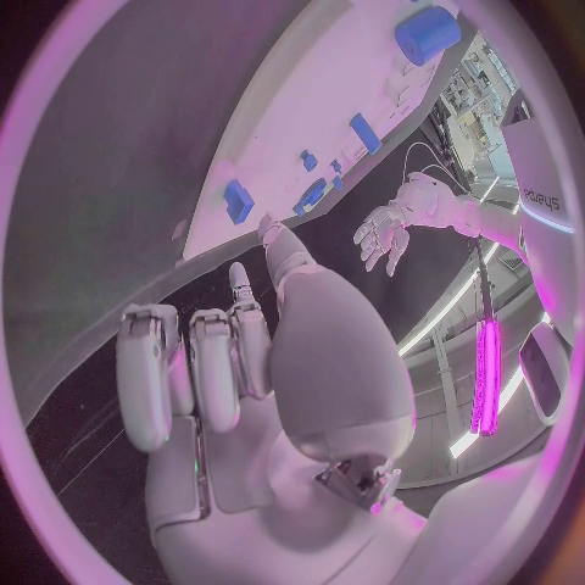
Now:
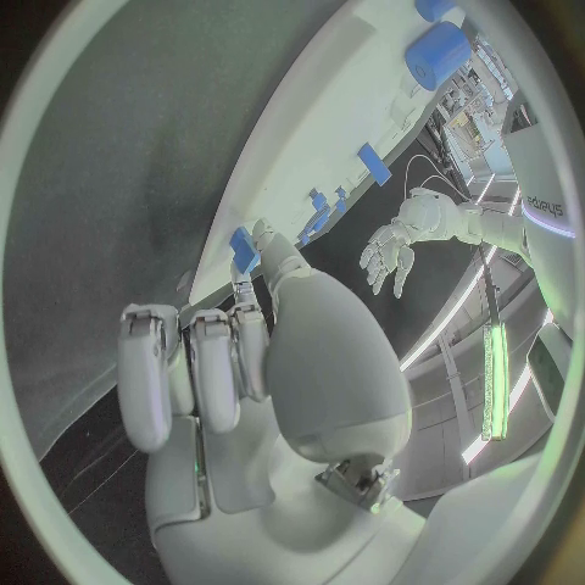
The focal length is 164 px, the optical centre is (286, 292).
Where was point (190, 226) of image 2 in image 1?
[187, 172]
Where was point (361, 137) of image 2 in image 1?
[353, 107]
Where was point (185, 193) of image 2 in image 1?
[185, 138]
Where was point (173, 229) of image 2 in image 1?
[172, 173]
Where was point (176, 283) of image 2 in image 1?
[171, 232]
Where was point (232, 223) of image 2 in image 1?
[225, 175]
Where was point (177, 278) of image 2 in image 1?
[172, 227]
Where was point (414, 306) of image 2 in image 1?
[409, 294]
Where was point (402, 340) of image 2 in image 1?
[396, 329]
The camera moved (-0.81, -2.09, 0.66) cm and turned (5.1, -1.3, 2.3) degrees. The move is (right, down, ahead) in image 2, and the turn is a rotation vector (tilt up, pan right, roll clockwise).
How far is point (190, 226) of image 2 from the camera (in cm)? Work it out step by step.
In image 1: (187, 172)
Lens distortion: too large to triangulate
Depth by eye ≈ 8.6 cm
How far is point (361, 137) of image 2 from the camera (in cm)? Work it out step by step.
In image 1: (353, 107)
Lens distortion: too large to triangulate
Depth by eye ≈ 11.1 cm
